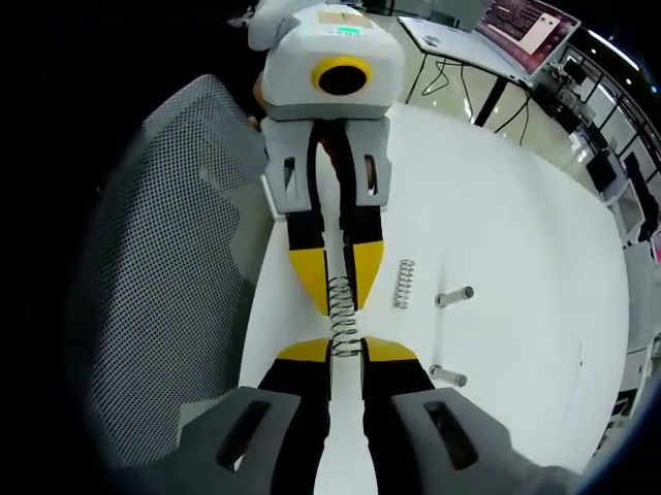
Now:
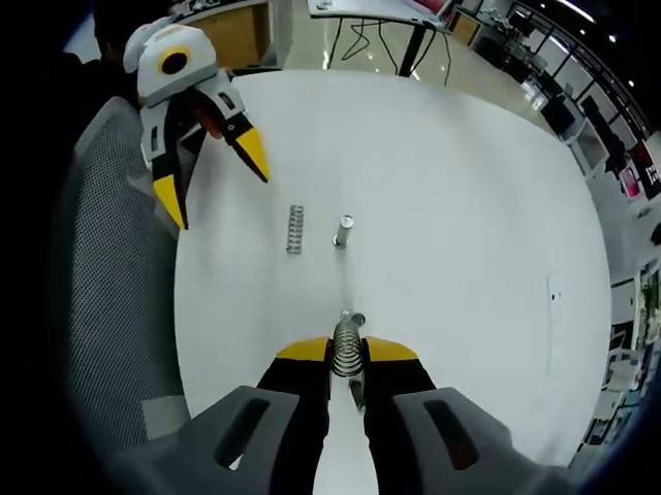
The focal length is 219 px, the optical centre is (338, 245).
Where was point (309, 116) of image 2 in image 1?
[413, 159]
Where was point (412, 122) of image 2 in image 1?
[500, 184]
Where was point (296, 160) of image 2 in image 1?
[405, 208]
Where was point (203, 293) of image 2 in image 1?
[293, 334]
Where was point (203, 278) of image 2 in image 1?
[295, 318]
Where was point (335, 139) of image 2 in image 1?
[439, 193]
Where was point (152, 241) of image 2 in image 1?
[230, 262]
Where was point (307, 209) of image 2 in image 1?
[415, 265]
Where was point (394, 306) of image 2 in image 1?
[473, 364]
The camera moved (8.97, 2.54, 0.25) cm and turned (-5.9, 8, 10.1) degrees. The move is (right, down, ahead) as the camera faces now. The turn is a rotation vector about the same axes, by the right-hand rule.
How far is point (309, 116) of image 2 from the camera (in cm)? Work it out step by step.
Match in image 1: (413, 159)
Lens distortion: too large to triangulate
Estimated depth ≈ 29.3 cm
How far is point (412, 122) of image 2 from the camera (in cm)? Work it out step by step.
Match in image 1: (500, 184)
Lens distortion: too large to triangulate
Estimated depth ≈ 31.1 cm
